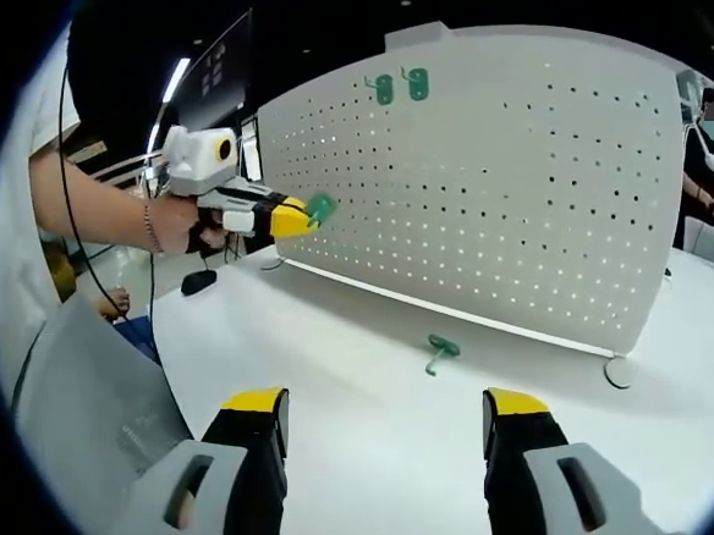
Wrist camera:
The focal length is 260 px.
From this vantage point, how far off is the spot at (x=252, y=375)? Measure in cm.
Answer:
28.5 cm
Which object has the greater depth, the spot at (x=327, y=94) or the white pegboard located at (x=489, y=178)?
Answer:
the spot at (x=327, y=94)
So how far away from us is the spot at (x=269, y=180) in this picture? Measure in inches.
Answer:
21.1 in
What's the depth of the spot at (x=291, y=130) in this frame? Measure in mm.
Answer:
430 mm
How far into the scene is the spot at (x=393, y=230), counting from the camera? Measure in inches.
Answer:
14.6 in
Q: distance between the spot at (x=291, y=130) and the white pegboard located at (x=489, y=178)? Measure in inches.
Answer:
14.3 in
